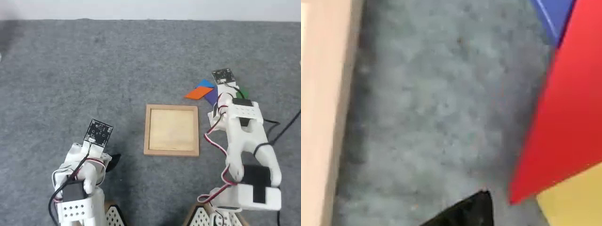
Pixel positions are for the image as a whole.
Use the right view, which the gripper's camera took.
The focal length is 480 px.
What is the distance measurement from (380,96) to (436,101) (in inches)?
0.59

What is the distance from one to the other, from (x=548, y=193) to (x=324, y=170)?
0.058 m

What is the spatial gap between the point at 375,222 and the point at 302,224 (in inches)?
0.77

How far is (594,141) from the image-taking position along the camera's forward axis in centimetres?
12.4

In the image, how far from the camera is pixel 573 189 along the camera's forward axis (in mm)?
127

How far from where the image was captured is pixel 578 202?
0.420ft

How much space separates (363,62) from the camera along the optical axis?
0.132 meters

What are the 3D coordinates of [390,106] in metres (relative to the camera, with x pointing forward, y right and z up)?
(0.134, -0.016, 0.002)

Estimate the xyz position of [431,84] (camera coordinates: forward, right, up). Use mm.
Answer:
(131, -5, 8)

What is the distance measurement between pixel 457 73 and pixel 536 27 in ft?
0.080

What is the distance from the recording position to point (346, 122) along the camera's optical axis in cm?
13.6

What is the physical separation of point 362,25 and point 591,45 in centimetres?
5.9

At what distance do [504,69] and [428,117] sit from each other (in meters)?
0.024

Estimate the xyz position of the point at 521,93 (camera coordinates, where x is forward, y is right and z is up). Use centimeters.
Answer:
(13.0, 1.9, 0.5)

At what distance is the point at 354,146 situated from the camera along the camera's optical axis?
0.137 meters

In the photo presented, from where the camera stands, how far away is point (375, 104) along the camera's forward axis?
0.134 metres

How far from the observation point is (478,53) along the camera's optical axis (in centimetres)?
12.8

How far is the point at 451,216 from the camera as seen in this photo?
0.367 ft
